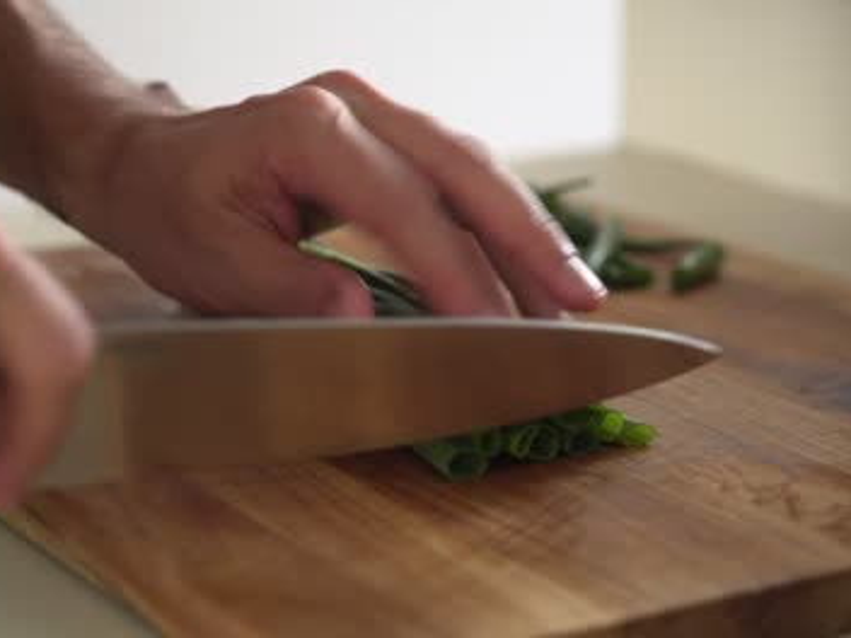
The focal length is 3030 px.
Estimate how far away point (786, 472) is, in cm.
105.3
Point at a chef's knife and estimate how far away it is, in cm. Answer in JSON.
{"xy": [339, 387], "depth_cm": 95.0}
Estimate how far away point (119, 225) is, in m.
1.11
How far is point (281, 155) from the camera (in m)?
1.05
